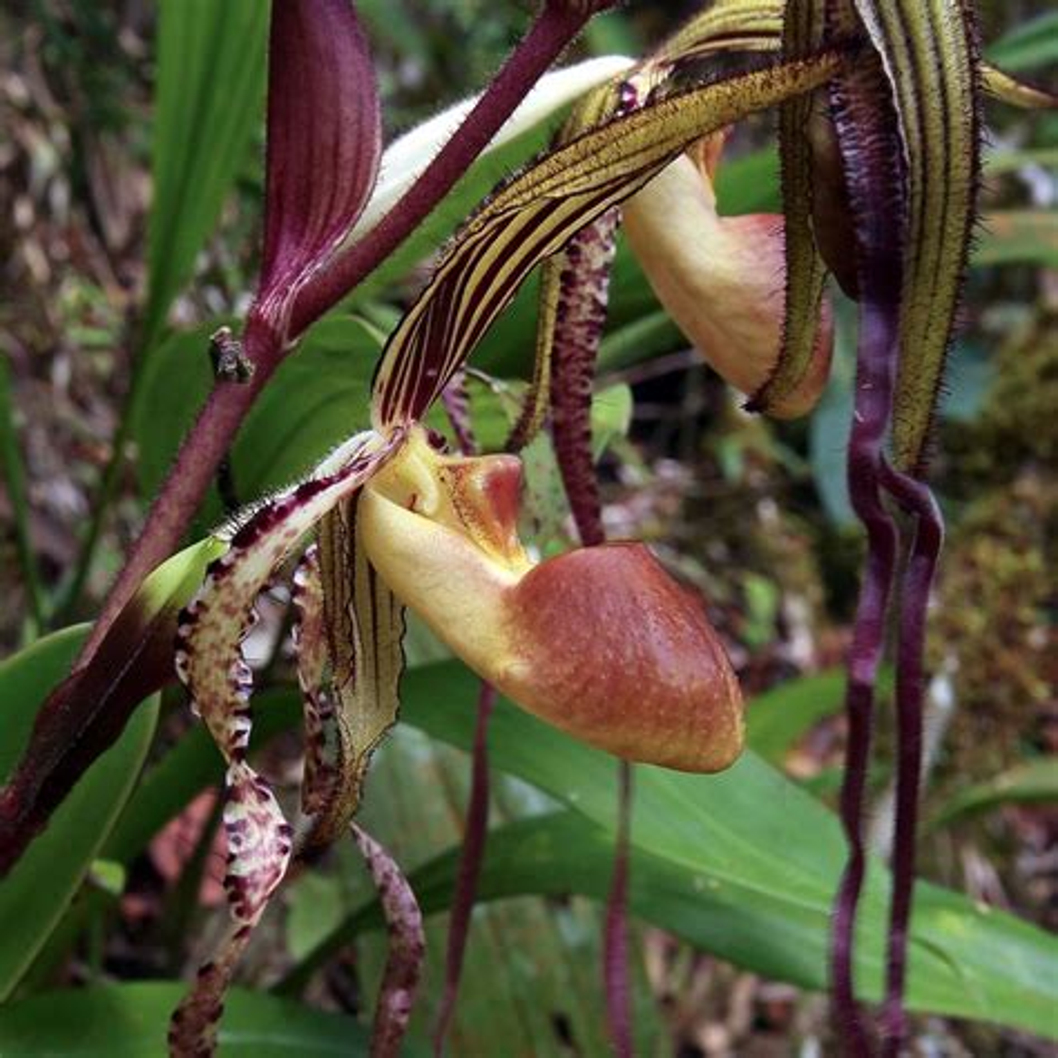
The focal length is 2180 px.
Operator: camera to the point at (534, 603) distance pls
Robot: Approximately 24.3 cm.
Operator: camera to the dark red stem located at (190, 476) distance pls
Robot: Approximately 25.0 cm.
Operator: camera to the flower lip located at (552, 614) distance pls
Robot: Approximately 24.1 cm.
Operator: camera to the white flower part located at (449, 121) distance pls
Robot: Approximately 28.1 cm.
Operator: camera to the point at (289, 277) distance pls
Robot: Approximately 25.4 cm.
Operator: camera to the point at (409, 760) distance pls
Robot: Approximately 38.7 cm.
